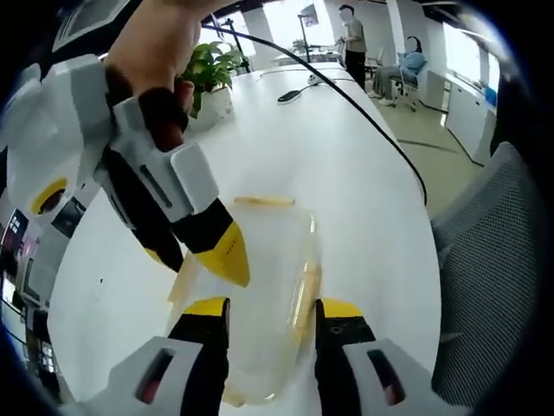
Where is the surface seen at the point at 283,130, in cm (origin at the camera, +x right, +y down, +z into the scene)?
(2.2, -20.1, 40.3)

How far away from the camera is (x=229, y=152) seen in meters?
0.394

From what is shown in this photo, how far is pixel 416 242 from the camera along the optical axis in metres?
0.182

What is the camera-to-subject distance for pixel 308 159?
317 mm

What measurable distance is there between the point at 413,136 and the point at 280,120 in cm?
217.7

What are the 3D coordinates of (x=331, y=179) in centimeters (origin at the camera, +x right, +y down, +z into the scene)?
(9.0, -5.5, 27.5)

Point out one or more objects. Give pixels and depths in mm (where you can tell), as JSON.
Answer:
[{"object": "black cable", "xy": [380, 130]}, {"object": "mesh chair", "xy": [486, 285]}, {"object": "white table", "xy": [345, 173], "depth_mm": 277}, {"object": "dark handset", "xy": [292, 95], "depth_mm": 549}, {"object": "clear plastic container", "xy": [265, 285]}, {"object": "potted plant", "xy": [213, 73], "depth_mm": 413}]

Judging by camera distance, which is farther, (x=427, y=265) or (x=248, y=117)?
(x=248, y=117)

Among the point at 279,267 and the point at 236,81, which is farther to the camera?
the point at 236,81

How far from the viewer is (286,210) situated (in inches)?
10.19

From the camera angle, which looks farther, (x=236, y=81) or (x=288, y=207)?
(x=236, y=81)

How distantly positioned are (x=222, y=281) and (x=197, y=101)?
51.6cm

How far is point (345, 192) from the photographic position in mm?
254

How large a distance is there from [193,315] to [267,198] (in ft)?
0.702

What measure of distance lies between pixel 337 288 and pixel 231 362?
0.475 ft

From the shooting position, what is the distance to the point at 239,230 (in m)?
0.111

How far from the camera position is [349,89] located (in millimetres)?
547

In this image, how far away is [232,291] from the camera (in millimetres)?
203
